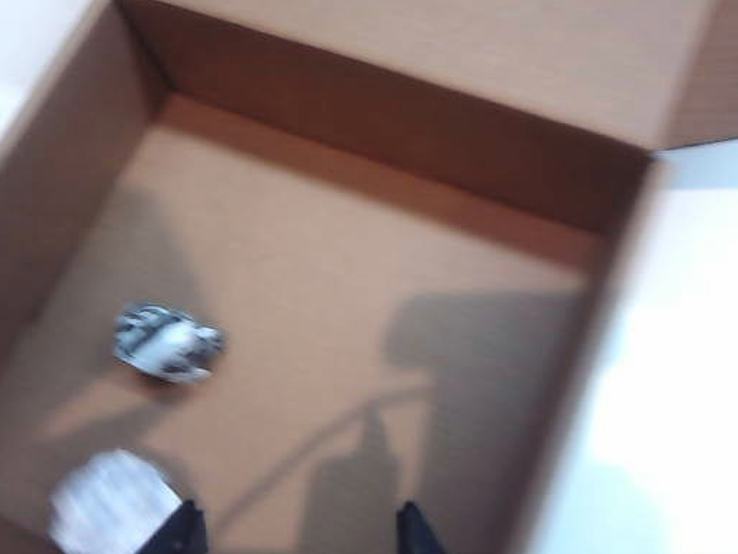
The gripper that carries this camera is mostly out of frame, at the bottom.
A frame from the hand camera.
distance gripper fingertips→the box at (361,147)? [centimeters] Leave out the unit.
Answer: 19.3
